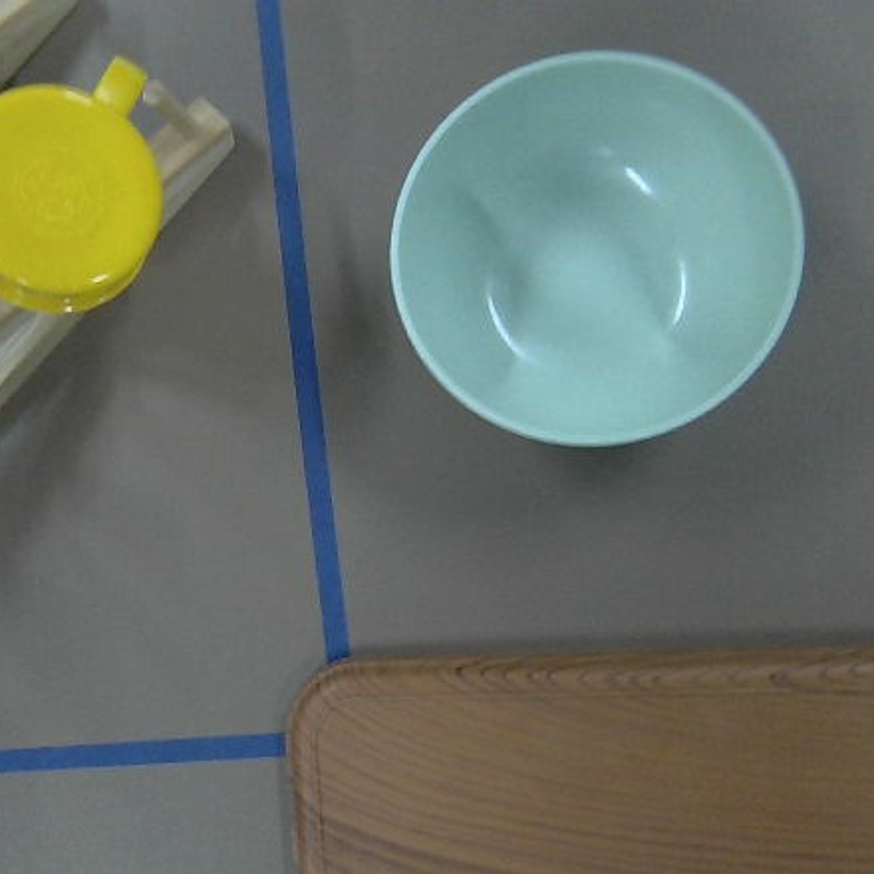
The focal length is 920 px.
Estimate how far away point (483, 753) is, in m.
0.35
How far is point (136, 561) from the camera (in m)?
0.39
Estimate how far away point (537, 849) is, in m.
0.35
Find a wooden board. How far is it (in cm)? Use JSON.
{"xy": [704, 803], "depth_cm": 33.9}
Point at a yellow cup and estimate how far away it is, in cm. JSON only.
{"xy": [56, 189], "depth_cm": 29.1}
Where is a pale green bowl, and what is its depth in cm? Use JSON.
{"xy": [598, 243], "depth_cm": 35.9}
